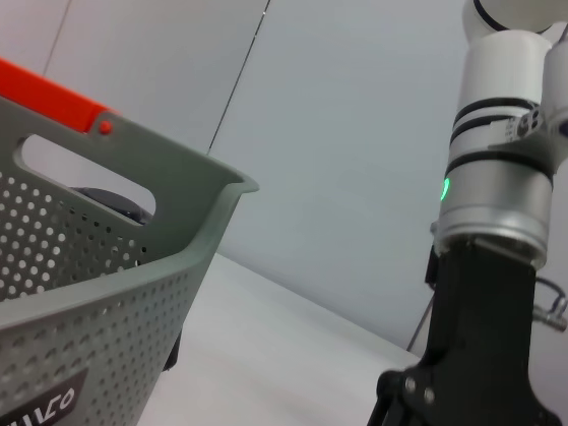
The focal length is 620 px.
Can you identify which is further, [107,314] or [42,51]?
[42,51]

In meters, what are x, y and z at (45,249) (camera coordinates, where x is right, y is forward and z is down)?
(-0.166, 0.432, 0.025)

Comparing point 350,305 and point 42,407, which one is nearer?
point 42,407

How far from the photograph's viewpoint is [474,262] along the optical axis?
13.65 inches

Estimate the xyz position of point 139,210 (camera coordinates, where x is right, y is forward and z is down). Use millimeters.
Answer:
(-114, 489, -2)

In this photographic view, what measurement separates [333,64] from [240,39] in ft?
0.48

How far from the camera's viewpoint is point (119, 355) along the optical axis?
282mm

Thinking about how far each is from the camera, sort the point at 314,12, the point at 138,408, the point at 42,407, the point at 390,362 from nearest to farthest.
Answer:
the point at 42,407, the point at 138,408, the point at 390,362, the point at 314,12

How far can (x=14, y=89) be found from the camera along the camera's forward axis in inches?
16.89

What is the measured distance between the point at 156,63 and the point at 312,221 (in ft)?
1.04

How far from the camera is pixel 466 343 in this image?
0.32 m

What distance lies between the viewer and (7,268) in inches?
17.30

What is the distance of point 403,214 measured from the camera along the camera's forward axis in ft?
2.85

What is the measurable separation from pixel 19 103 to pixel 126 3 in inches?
12.90

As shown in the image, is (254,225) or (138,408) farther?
(254,225)

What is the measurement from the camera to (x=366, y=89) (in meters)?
0.87

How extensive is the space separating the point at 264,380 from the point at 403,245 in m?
0.37

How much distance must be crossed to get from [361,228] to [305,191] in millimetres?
97

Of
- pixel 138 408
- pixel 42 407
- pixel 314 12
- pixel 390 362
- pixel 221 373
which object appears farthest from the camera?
pixel 314 12

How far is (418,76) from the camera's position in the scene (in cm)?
85.3

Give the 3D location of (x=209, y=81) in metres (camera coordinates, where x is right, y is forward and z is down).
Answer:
(-0.111, 0.928, -0.197)

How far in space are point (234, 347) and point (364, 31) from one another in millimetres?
491

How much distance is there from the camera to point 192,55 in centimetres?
91.4
